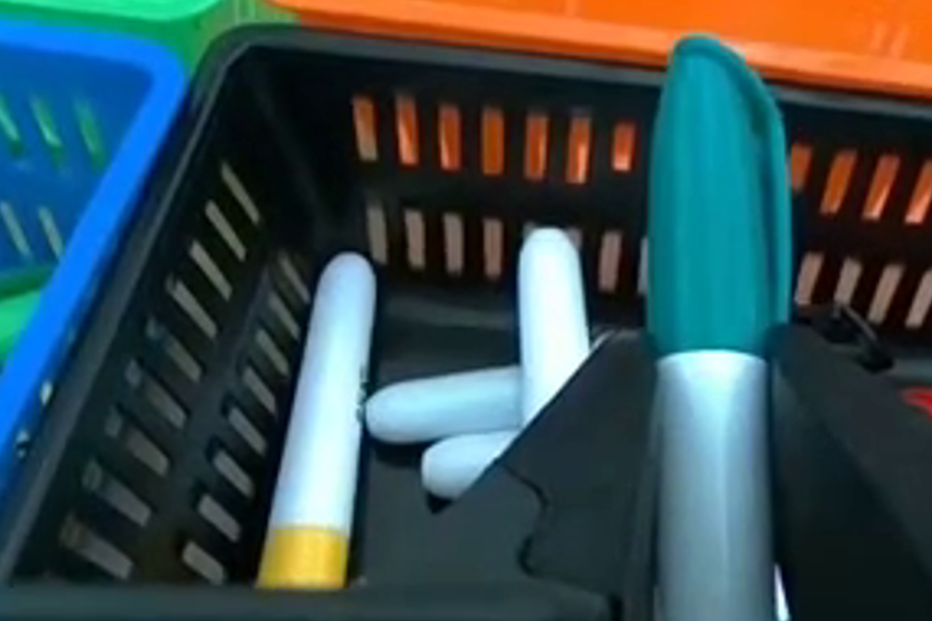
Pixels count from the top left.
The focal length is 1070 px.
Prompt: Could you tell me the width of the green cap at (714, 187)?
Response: 1.5cm.

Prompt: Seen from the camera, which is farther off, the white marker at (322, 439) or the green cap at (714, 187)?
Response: The white marker.

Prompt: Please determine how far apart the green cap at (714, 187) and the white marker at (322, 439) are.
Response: 8.4cm.

